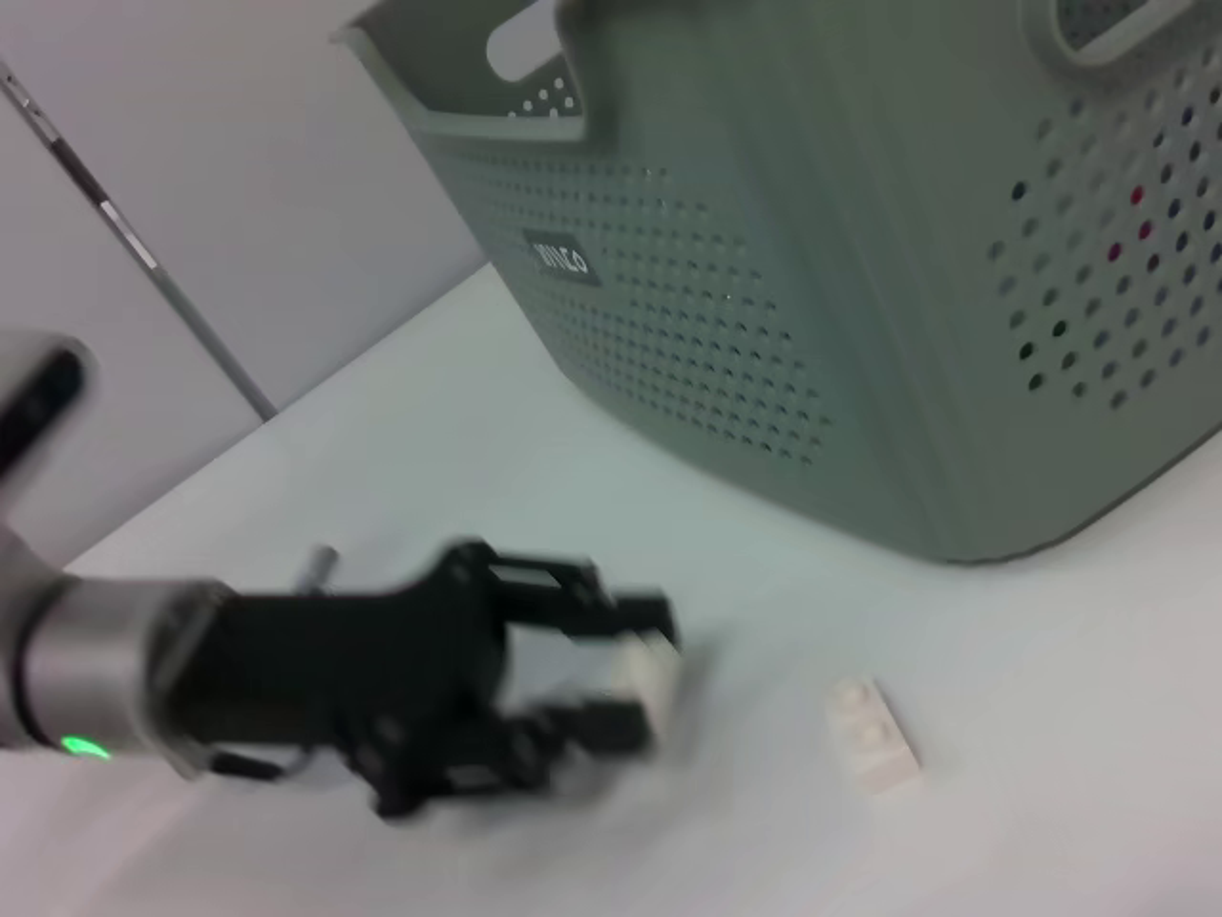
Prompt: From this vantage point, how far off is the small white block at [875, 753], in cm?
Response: 30.0 centimetres.

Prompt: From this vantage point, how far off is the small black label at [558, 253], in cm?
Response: 42.6 centimetres.

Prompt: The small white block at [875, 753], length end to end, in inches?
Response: 1.3 inches.

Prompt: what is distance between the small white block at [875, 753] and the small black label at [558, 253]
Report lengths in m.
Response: 0.217 metres.

